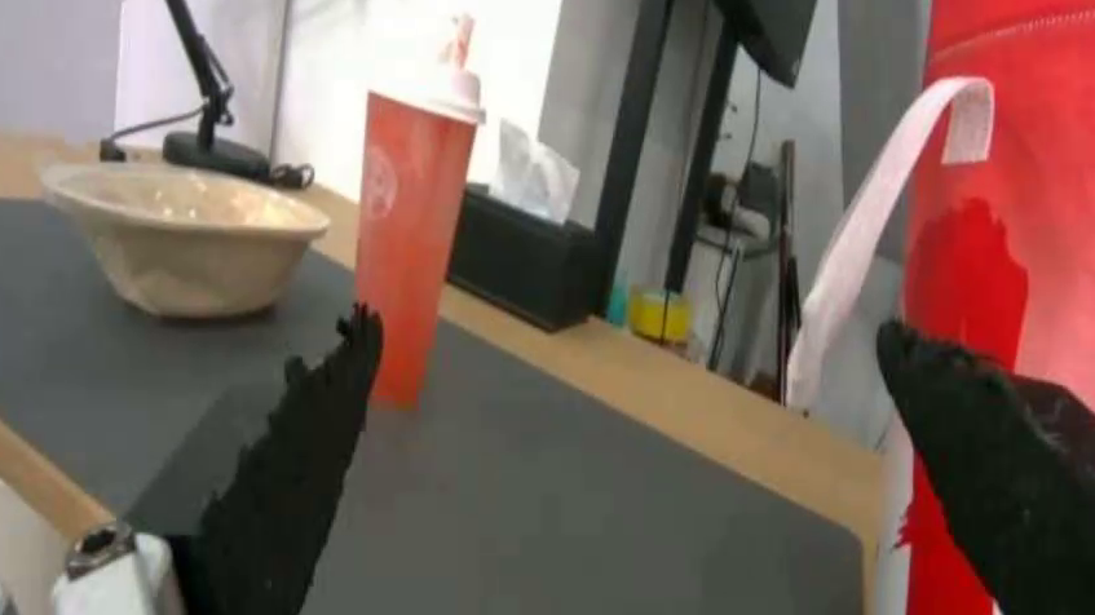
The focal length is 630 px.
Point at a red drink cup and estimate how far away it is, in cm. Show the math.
Location: (424, 120)
Endpoints: (358, 232), (452, 239)
Size in pixels = sqrt((452 - 358)**2 + (239 - 232)**2) = 94 px
Physical size ~ 6.7 cm
Distance from the camera = focal length * physical size / size in pixels = 630 * 6.7 / 94 = 44.9 cm
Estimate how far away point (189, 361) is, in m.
0.450
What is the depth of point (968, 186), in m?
0.200
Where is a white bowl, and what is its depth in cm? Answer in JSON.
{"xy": [191, 243], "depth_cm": 46.2}
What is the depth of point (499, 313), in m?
0.777
